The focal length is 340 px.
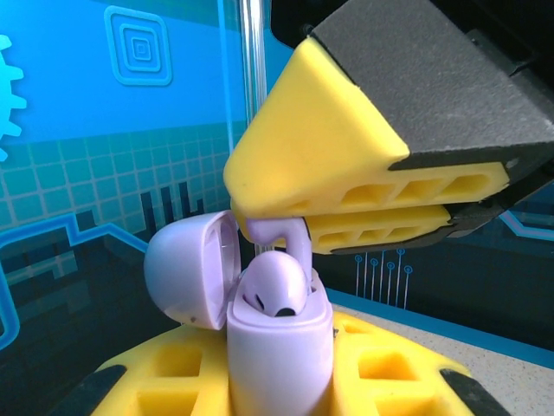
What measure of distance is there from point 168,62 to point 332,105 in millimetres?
627

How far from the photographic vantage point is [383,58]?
0.068 meters

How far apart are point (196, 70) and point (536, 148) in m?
0.683

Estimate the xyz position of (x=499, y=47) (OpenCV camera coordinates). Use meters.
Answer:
(0.052, -0.038, 0.078)

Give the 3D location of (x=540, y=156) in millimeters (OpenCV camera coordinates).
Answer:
(52, -10, 66)

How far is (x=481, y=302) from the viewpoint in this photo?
642 mm

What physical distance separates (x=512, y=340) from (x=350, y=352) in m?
0.735

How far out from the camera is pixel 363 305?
2.468 ft

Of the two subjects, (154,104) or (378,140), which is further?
(154,104)

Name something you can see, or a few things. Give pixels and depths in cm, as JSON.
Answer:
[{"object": "purple earbud", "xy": [275, 290], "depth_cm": 5.9}, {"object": "open purple case", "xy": [277, 342], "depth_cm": 5.5}]

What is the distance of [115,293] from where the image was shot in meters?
0.573

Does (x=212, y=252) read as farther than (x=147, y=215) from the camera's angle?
No

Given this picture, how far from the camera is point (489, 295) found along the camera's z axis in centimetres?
63.1

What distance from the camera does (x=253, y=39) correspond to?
0.741 m

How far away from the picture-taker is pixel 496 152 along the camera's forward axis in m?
0.063

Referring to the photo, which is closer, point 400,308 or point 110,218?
point 110,218

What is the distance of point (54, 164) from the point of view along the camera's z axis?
0.473m

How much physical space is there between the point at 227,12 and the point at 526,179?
2.469 ft
